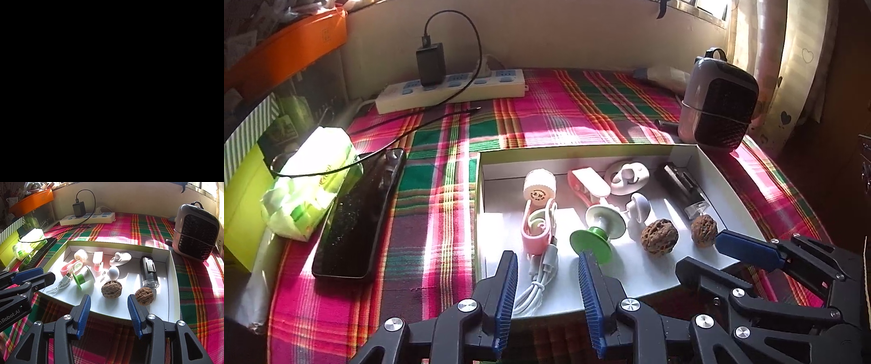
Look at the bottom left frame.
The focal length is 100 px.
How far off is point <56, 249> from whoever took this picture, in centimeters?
In camera coordinates, point <56, 249> has a depth of 28 cm.
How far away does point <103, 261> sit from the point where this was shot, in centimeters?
Point <103, 261> appears at a camera distance of 22 cm.
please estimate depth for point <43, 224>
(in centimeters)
In this image, the depth of point <43, 224> is roughly 43 cm.
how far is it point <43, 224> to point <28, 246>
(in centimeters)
A string stretched from point <43, 224> to point <28, 246> would measure 24 cm.
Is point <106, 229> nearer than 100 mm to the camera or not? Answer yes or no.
No.
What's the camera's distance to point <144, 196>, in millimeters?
From the viewpoint of this photo, point <144, 196> is 369 mm away.
